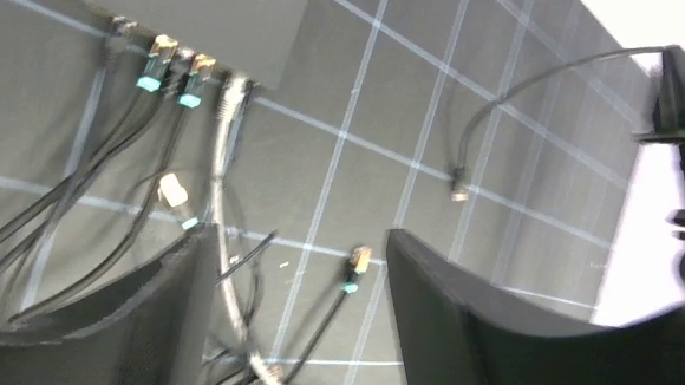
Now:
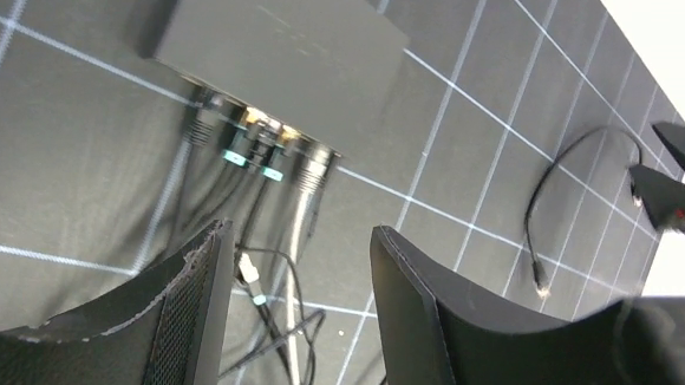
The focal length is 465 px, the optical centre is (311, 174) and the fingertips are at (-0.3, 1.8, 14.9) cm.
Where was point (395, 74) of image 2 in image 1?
[305, 7]
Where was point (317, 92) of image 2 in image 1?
[225, 22]
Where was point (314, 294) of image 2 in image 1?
[249, 223]
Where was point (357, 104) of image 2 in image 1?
[268, 34]
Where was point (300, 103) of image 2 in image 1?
[211, 32]
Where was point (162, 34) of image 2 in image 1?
out of view
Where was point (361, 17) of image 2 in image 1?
out of view
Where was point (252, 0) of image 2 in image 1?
out of view
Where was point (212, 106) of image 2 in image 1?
[119, 33]
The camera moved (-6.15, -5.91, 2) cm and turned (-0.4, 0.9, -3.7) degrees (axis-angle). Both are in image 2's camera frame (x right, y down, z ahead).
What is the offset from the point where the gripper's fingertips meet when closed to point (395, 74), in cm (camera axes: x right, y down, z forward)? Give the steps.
Same point in image 1: (305, 7)
Lens distortion: small
With the camera's turn undone = (305, 7) rotated by (0.4, -0.9, 3.7) degrees = (309, 3)
Shift in x = 309 − 395 = -86 px
Pixels from centre = 309 − 311 = -2 px
Depth = (focal length × move right − pixels from centre × move ahead) / shift = (465 × (-6.15) − (-2) × 2) / (-86) = (-2859.75 − (-4)) / (-86) = -2855.75 / (-86) = 33.2 cm
Right of the camera = (x − centre x) × depth / focal length = (395 − 311) × 33.2 / 465 = 6.0 cm
Down from the camera = (y − centre y) × depth / focal length = (74 − 174) × 33.2 / 465 = -7.1 cm
Offset = (right, down, depth) − fingertips = (6.0, -7.1, 33.2) − (-0.3, 1.8, 14.9) = (6.3, -8.9, 18.3) cm
Would the fingertips close on that exact spot? no
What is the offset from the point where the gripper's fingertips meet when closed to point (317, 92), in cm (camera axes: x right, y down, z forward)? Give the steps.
Same point in image 1: (225, 22)
Lens distortion: small
With the camera's turn undone = (225, 22) rotated by (0.4, -0.9, 3.7) degrees = (227, 12)
Shift in x = 227 − 317 = -90 px
Pixels from centre = 227 − 311 = -84 px
Depth = (focal length × move right − pixels from centre × move ahead) / shift = (465 × (-6.15) − (-84) × 2) / (-90) = (-2859.75 − (-168)) / (-90) = -2691.75 / (-90) = 29.9 cm
Right of the camera = (x − centre x) × depth / focal length = (317 − 311) × 29.9 / 465 = 0.4 cm
Down from the camera = (y − centre y) × depth / focal length = (92 − 174) × 29.9 / 465 = -5.3 cm
Offset = (right, down, depth) − fingertips = (0.4, -5.3, 29.9) − (-0.3, 1.8, 14.9) = (0.7, -7.1, 15.0) cm
Would the fingertips close on that exact spot? no
